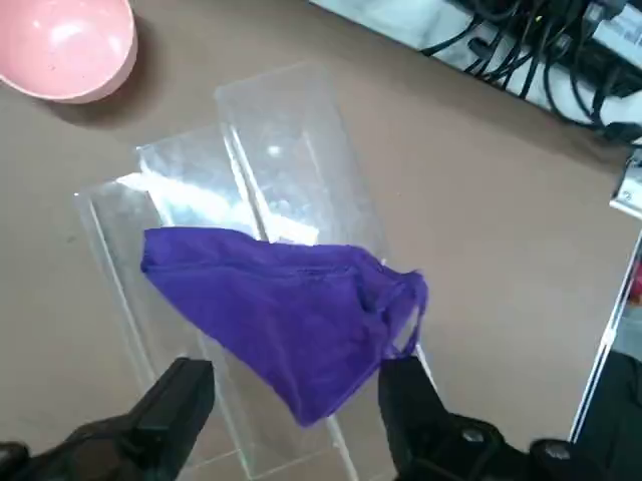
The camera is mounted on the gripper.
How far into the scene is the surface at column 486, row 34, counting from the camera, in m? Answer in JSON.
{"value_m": 0.433}
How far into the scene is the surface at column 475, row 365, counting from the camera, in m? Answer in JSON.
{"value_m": 0.428}
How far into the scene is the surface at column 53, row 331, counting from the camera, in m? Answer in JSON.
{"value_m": 0.386}
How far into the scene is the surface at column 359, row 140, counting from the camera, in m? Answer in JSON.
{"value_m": 0.423}
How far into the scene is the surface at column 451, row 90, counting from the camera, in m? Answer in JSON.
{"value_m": 0.434}
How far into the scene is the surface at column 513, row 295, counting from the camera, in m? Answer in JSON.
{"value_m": 0.435}
